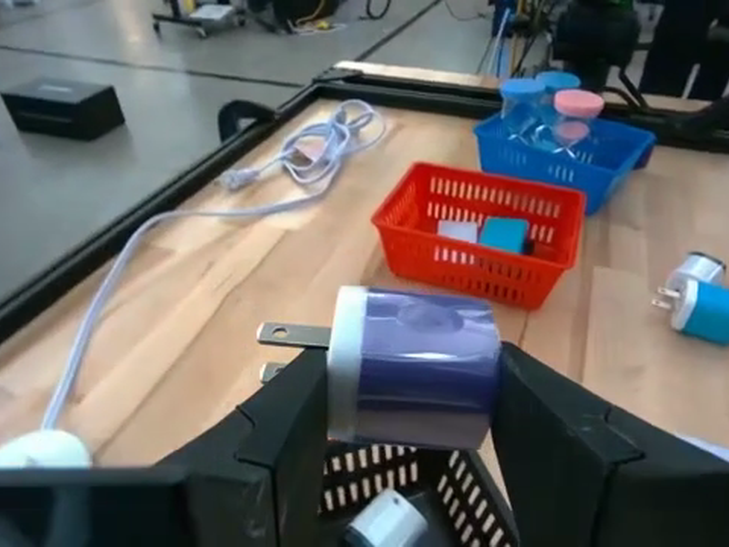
Tell me the distance from the camera to the point at x=63, y=354.
A. 352 millimeters
B. 123 millimeters
C. 72 millimeters
D. 208 millimeters
=> A
Tell me the distance from the camera to the purple plug-in adapter at x=418, y=369.
A. 150 millimeters
B. 92 millimeters
=> B
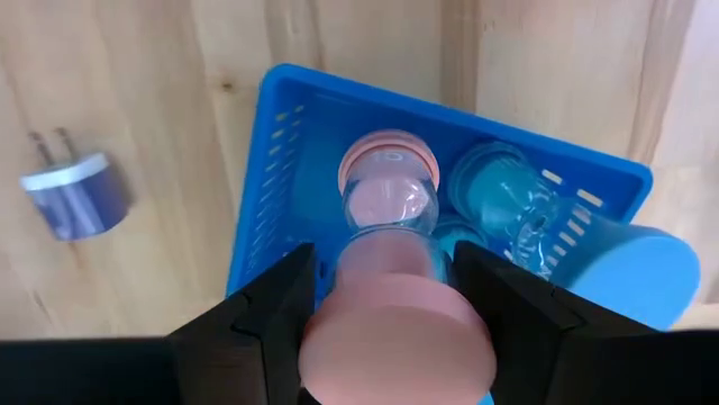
Tell me the distance from the camera to the blue tray at x=271, y=203.
A. 100 millimeters
B. 167 millimeters
=> B
Tell me the distance from the camera to the point at x=628, y=88.
A. 186 millimeters
B. 86 millimeters
=> A
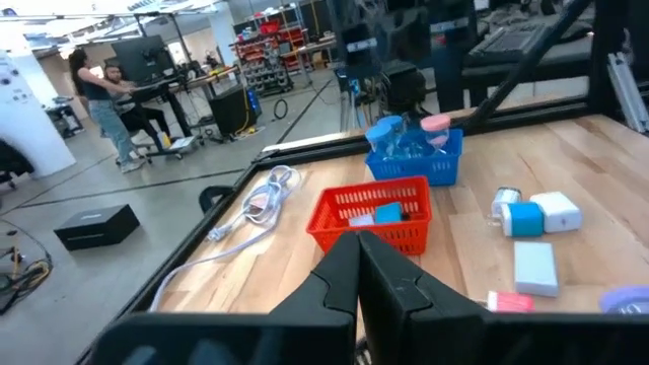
Tell me the distance from the camera to the point at x=155, y=311.
A. 286 millimeters
B. 621 millimeters
C. 421 millimeters
=> C
Tell me the distance from the camera to the table at x=294, y=225.
A. 770 millimeters
B. 532 millimeters
=> B
